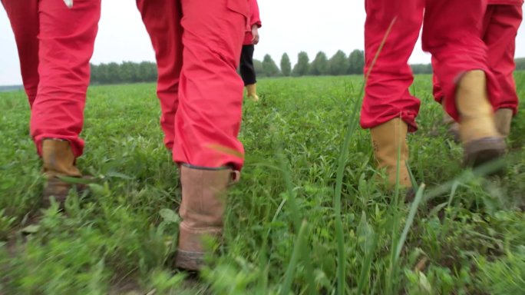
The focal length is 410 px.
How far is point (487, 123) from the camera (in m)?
1.369
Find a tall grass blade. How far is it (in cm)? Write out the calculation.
Location: (409, 221)
Edge pixels: (395, 260), (423, 183)
Size in pixels = √((423 − 395)² + (260 − 183)²) = 82 px
Real size ≈ 16.5 cm
Distance = focal length × real size ÷ size in pixels = 410 × 16.5 ÷ 82 = 82.5 cm
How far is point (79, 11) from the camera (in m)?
1.504
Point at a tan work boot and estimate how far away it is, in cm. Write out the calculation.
Location: (201, 211)
Edge pixels: (187, 270), (210, 169)
Size in pixels = √((210 − 187)² + (270 − 169)²) = 104 px
Real size ≈ 28.9 cm
Distance = focal length × real size ÷ size in pixels = 410 × 28.9 ÷ 104 = 113.9 cm
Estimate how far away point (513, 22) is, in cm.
183.4
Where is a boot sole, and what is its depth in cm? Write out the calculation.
Location: (483, 151)
Edge pixels: (464, 157), (506, 144)
Size in pixels = √((506 − 464)² + (157 − 144)²) = 44 px
Real size ≈ 13.7 cm
Distance = focal length × real size ÷ size in pixels = 410 × 13.7 ÷ 44 = 127.7 cm
